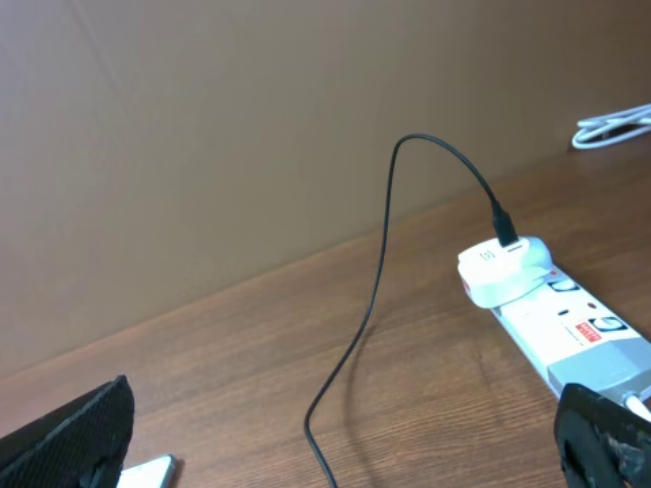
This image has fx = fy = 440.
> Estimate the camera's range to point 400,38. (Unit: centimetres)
Somewhere near 52.9 centimetres.
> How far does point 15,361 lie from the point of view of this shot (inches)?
About 28.4 inches.
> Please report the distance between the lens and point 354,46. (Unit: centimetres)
Roughly 53.3 centimetres from the viewpoint.
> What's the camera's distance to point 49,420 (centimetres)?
Somewhere near 7.4 centimetres.
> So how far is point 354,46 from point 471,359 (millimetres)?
Just about 391 millimetres.
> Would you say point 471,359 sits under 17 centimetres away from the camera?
no
